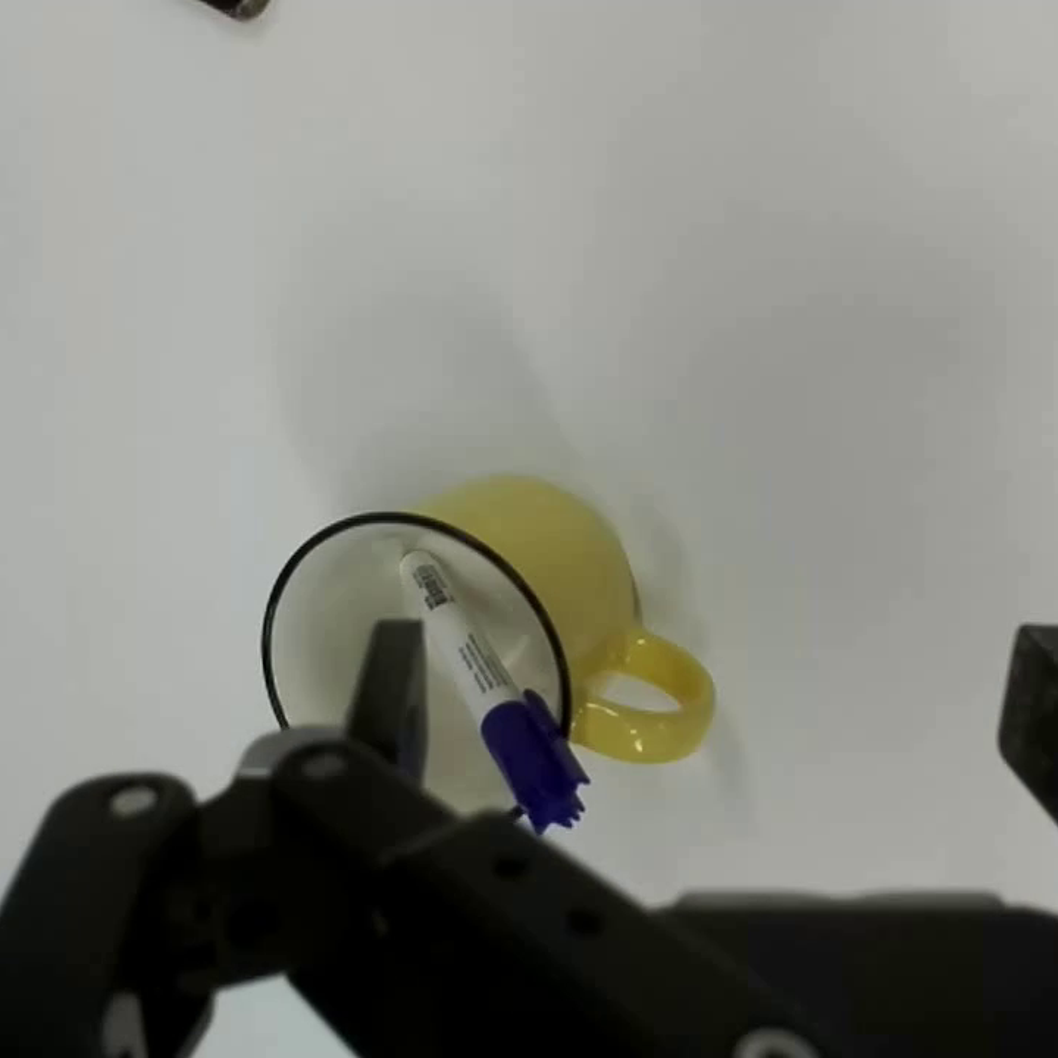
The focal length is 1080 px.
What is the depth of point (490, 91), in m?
0.34
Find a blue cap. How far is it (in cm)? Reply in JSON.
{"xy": [522, 732], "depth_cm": 28.8}
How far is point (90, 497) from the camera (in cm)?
44.3
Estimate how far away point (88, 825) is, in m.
0.10
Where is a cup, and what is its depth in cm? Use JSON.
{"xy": [522, 545], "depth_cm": 30.7}
